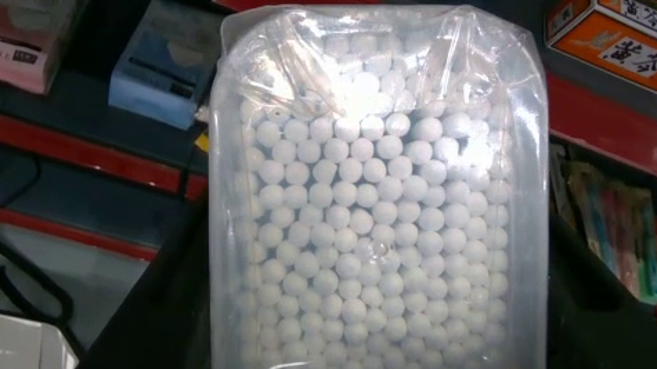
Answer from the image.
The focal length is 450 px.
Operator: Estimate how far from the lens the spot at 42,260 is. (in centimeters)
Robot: Looks like 99.7 cm.
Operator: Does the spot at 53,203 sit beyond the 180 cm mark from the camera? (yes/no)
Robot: No
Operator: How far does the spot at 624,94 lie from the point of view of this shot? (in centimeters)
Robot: That's 35.0 cm.
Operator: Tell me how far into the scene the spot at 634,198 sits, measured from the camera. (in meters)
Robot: 0.893 m, roughly.
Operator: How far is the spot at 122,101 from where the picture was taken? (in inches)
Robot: Looks like 25.4 in.
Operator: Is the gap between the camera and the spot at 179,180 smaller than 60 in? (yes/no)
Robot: Yes
